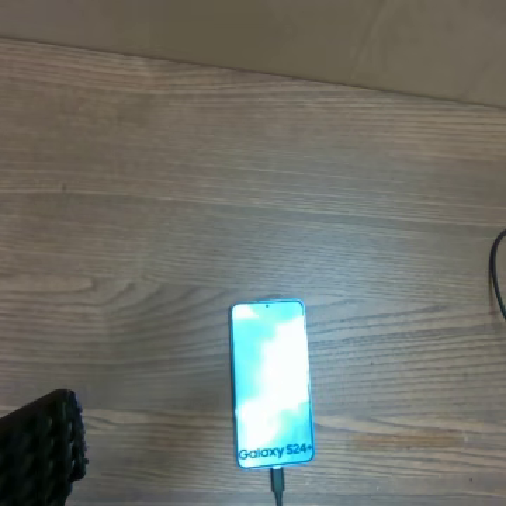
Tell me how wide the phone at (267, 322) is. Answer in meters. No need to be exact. 0.08m
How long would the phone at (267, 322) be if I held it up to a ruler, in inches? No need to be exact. 6in
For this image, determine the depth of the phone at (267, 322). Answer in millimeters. 464mm
